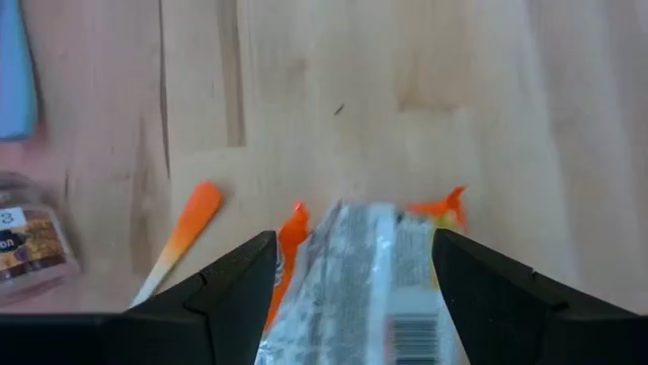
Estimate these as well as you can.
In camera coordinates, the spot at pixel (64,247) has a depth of 0.16 m.
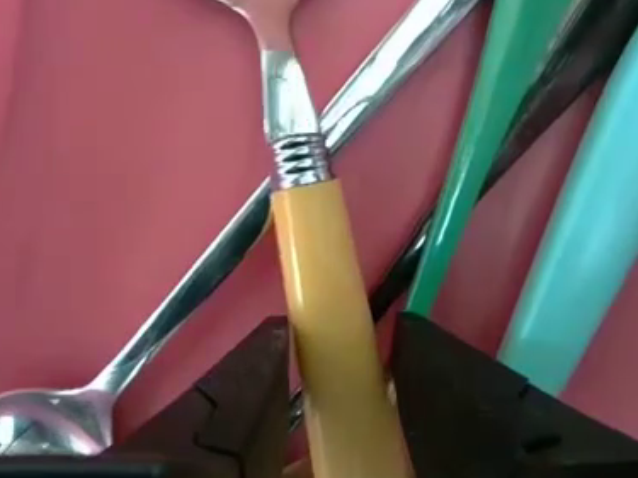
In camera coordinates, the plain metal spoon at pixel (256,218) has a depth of 0.11 m.
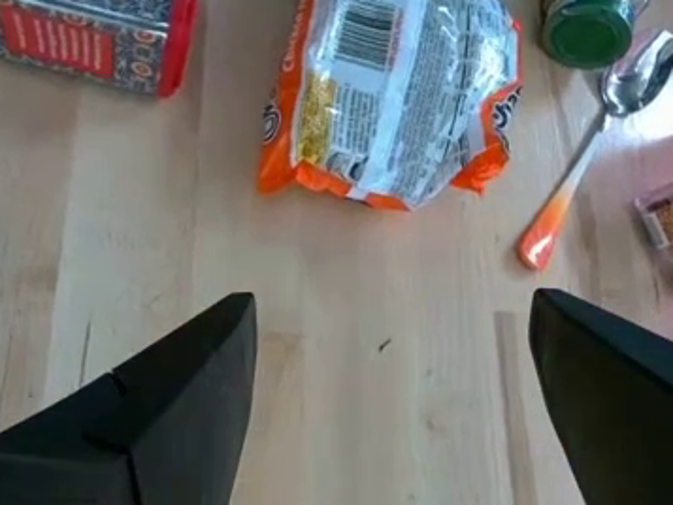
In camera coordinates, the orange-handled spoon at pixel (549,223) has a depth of 0.29 m.
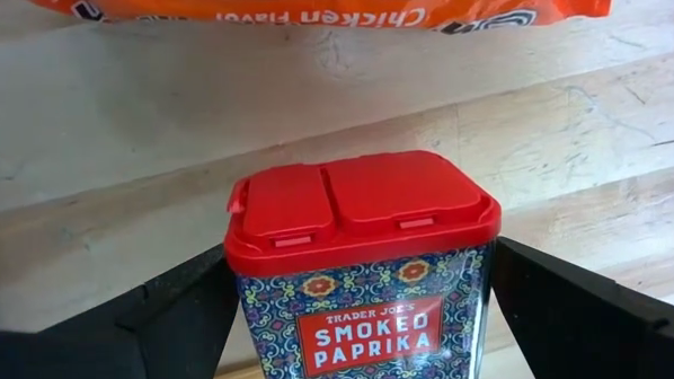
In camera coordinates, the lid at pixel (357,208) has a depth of 0.09 m.
